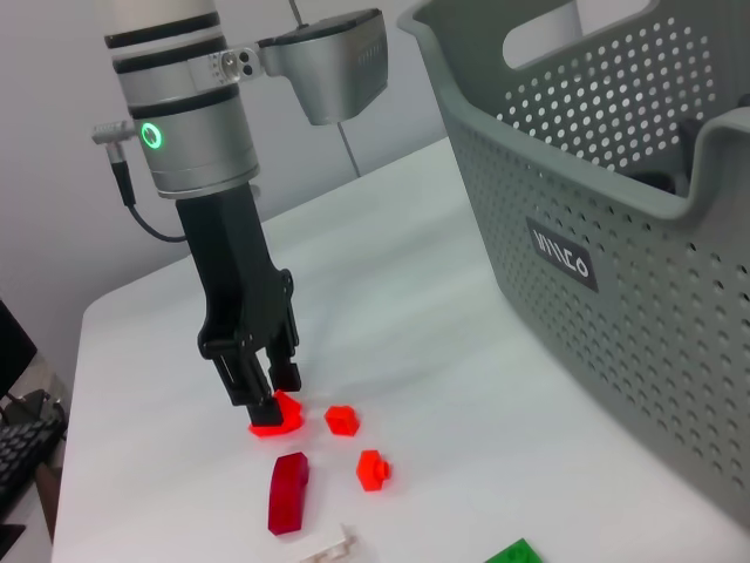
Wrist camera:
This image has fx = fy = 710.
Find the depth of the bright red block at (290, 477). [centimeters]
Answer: 39.1
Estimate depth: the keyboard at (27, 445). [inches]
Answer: 35.5
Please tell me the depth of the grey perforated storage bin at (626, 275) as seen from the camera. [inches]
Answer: 10.7
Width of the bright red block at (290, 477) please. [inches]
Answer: 0.8
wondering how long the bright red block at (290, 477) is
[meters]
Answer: 0.045
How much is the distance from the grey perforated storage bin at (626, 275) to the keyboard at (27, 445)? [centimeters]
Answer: 85.5
